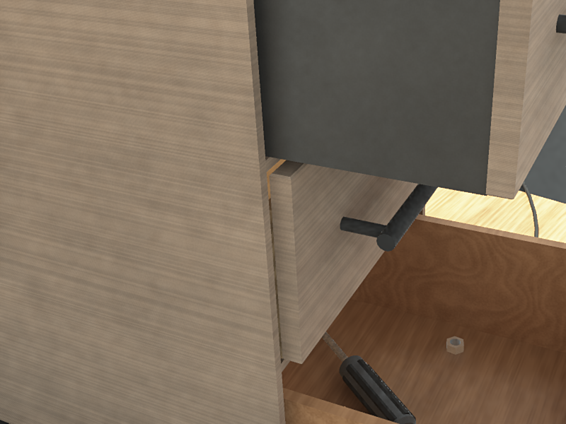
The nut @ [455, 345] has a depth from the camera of 65.6 centimetres.
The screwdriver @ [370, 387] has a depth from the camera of 58.9 centimetres.
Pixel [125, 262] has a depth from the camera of 47.2 centimetres.
